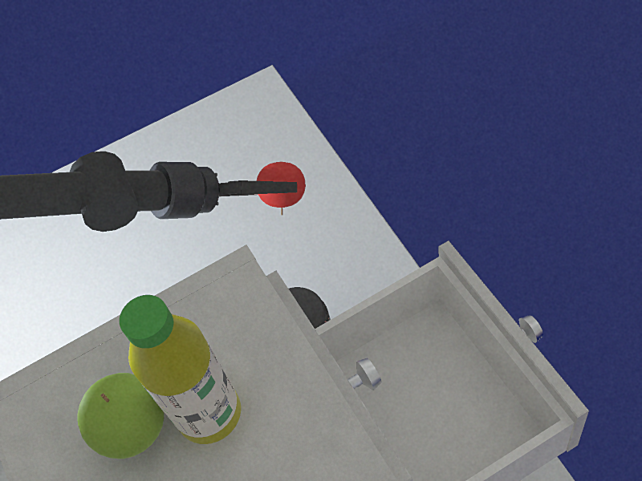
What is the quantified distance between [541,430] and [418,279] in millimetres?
185

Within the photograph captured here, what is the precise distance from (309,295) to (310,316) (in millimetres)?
32

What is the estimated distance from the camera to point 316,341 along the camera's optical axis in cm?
68.2

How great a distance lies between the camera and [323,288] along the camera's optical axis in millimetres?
1340

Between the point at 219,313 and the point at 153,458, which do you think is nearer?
the point at 153,458

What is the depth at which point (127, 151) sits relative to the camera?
61.11 inches

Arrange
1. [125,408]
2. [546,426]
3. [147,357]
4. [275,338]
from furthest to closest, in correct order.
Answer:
1. [546,426]
2. [275,338]
3. [125,408]
4. [147,357]

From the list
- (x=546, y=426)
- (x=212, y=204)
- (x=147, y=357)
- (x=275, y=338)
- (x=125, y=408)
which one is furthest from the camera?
(x=212, y=204)

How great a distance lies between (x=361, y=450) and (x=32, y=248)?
101.0 cm

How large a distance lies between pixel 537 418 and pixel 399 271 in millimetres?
547

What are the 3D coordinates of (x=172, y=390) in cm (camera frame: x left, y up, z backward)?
(9.5, -9.6, -54.6)

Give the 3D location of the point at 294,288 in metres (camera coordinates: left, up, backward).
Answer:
(0.036, -0.066, -1.178)

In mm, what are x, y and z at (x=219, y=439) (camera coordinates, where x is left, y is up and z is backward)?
(75, -147, -629)

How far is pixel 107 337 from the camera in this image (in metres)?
0.690

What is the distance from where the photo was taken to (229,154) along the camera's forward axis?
4.971ft

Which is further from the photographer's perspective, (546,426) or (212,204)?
(212,204)

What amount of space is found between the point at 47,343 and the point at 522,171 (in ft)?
5.332

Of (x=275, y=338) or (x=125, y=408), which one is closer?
(x=125, y=408)

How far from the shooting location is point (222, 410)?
60.3 centimetres

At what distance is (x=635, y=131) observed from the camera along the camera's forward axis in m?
2.577

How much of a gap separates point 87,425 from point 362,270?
78.9cm

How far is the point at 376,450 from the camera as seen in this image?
23.98 inches

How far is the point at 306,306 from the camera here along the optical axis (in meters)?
1.160
